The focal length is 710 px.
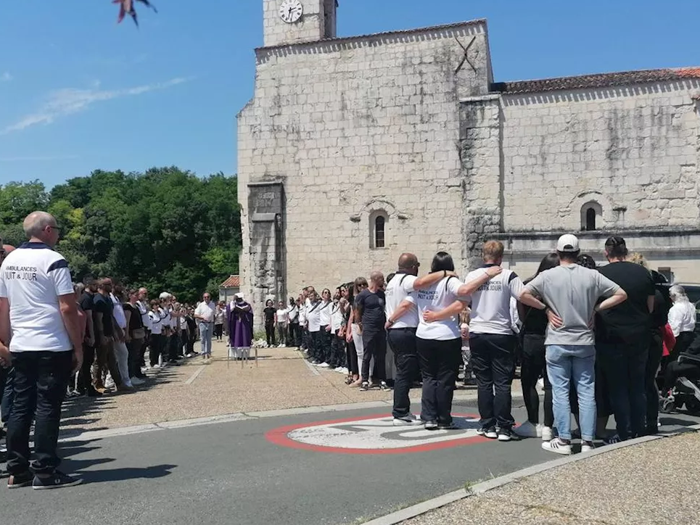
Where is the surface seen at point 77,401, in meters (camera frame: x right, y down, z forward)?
(-4.21, 2.15, 10.89)

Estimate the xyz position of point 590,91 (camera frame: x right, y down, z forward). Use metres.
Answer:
(8.66, -6.19, 26.02)

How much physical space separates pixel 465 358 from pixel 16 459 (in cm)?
1008

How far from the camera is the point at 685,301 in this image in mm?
10053

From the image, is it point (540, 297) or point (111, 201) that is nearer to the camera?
point (540, 297)

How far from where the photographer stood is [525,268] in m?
25.2

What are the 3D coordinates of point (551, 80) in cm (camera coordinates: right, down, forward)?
(765, -693, 2735)

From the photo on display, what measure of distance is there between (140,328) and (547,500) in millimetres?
11137

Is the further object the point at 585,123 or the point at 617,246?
the point at 585,123

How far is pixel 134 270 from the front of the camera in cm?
6199

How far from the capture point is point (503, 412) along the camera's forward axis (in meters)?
7.18

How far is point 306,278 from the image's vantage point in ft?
94.3

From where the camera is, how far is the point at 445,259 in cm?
766

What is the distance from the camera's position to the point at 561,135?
26.4 m

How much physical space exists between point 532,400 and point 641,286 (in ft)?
5.82

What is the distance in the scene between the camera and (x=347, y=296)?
50.4 feet

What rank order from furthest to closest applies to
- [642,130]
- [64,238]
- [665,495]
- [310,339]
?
[64,238], [642,130], [310,339], [665,495]

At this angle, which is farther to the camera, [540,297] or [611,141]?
[611,141]

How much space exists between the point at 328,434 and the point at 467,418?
1.95 meters

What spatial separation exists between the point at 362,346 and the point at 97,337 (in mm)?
4591

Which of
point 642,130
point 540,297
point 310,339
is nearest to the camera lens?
point 540,297

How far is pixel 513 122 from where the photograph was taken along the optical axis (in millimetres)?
26862

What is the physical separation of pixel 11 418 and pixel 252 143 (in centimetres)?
2481
